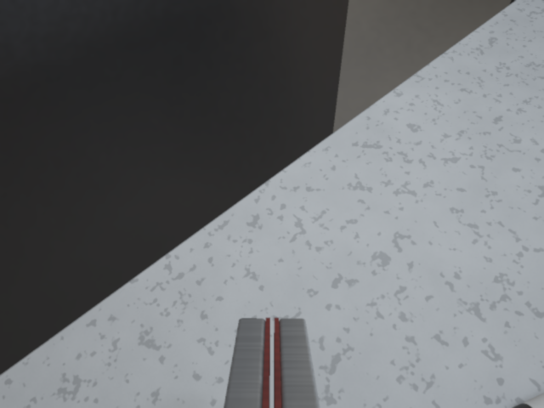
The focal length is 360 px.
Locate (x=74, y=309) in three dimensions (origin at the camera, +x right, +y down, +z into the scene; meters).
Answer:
(-0.375, 0.201, 0.679)

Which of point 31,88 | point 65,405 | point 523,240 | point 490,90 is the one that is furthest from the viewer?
point 31,88

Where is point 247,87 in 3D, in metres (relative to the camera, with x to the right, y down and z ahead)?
(-0.043, -0.209, 0.638)

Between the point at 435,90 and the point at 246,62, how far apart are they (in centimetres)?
34.3

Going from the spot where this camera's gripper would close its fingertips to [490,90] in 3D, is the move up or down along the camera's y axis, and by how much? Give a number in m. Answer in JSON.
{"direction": "up", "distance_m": 0.152}

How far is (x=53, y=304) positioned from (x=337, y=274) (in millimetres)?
593

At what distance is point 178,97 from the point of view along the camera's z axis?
0.550 metres

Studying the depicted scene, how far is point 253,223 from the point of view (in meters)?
0.277

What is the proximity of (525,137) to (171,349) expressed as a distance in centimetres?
33.6

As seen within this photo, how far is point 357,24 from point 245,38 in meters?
1.486

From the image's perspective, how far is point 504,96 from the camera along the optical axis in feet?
1.136

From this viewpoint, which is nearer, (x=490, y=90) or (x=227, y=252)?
(x=227, y=252)

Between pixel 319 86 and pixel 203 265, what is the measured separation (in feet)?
2.066

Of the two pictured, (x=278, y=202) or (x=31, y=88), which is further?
(x=31, y=88)

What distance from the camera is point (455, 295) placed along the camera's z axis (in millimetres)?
236

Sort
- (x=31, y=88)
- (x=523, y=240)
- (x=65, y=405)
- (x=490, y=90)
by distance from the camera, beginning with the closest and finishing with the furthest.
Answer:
(x=65, y=405)
(x=523, y=240)
(x=490, y=90)
(x=31, y=88)

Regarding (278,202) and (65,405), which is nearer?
(65,405)

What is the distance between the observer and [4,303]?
559mm

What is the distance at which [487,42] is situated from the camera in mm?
400

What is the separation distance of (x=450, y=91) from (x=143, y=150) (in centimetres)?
43.5

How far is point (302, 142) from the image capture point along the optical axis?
0.882 m

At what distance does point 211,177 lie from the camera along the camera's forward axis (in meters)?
0.721

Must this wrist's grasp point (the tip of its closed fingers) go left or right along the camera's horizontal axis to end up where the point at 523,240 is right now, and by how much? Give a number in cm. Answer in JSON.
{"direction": "right", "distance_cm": 18.0}

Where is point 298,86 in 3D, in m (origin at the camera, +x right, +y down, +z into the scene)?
(0.055, -0.243, 0.738)

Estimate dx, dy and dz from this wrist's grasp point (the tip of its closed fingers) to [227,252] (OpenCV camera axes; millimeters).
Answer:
(-33, -5, 158)

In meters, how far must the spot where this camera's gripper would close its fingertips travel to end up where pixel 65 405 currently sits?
0.179

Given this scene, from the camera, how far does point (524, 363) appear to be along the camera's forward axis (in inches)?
8.28
